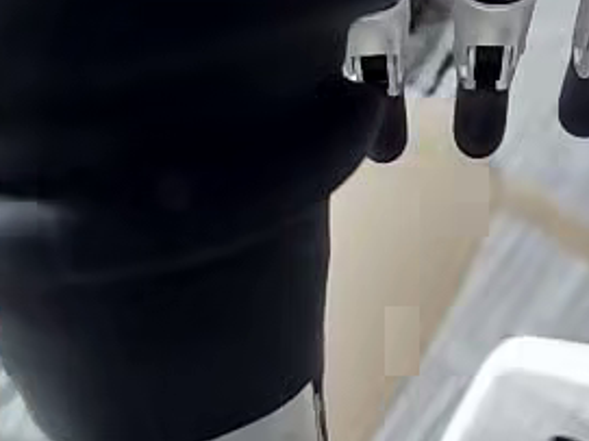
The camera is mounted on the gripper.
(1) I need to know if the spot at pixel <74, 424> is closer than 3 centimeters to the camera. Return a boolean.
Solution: false
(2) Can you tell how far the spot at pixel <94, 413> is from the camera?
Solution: 6.6 centimeters
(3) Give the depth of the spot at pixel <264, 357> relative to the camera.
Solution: 6.7 centimeters
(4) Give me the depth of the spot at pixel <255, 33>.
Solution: 5.4 centimeters
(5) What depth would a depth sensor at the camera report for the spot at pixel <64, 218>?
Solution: 5.7 centimeters
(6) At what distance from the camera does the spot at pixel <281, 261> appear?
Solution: 6.4 centimeters
